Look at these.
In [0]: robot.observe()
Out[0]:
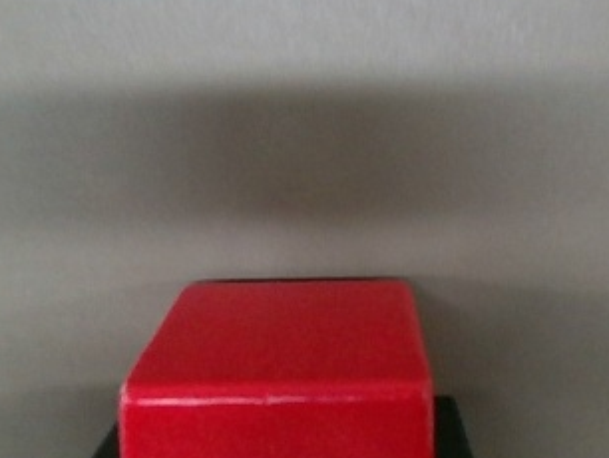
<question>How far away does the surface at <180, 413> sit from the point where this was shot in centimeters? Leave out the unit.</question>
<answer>12.4</answer>
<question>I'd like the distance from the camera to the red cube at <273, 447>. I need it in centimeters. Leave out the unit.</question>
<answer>12.4</answer>
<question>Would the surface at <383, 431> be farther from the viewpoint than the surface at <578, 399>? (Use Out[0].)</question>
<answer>No.</answer>
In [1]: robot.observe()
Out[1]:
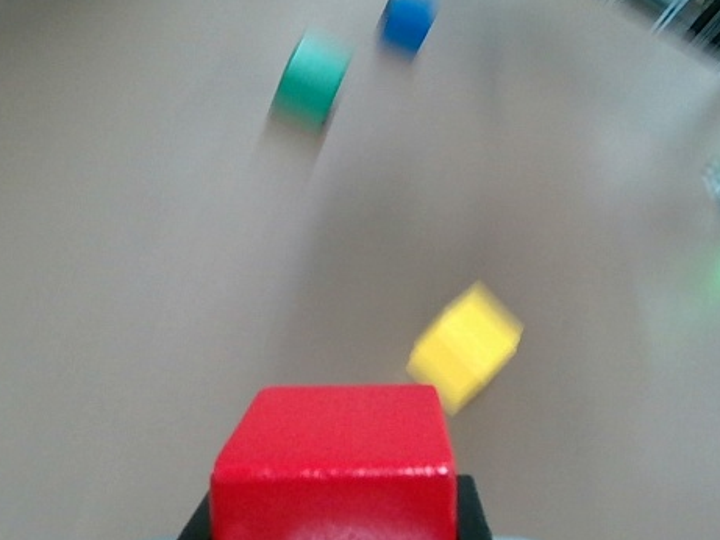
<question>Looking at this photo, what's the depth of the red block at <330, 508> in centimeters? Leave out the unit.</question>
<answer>11.4</answer>
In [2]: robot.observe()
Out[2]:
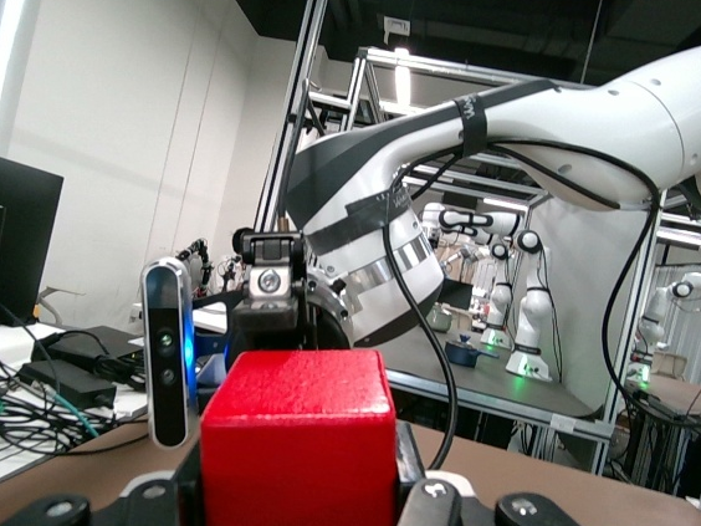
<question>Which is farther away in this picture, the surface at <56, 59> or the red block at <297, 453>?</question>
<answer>surface at <56, 59></answer>
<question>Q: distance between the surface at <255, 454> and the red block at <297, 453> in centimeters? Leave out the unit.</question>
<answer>1.1</answer>
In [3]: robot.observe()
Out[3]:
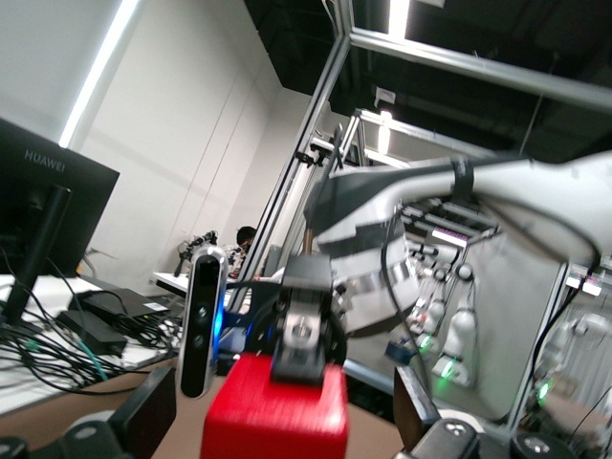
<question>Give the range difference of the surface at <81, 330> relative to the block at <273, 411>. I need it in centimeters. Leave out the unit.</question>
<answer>67.8</answer>
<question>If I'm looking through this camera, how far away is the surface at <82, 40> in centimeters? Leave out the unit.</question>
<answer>250.7</answer>
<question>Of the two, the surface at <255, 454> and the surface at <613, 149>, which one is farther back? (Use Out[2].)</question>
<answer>surface at <613, 149></answer>
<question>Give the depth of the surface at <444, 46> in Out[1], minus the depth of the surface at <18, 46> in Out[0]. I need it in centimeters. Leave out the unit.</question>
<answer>67.4</answer>
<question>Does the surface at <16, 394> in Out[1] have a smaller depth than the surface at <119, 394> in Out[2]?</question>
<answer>Yes.</answer>
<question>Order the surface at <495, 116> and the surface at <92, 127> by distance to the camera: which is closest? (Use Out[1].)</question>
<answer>surface at <92, 127></answer>
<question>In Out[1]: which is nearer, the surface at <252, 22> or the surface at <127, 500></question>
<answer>surface at <127, 500></answer>
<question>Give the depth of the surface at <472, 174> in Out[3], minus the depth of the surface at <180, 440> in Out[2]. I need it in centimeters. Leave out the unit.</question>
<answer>21.8</answer>
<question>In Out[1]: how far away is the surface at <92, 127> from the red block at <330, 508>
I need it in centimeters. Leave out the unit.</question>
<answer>43.9</answer>
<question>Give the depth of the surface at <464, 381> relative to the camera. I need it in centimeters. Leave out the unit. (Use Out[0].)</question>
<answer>17.1</answer>
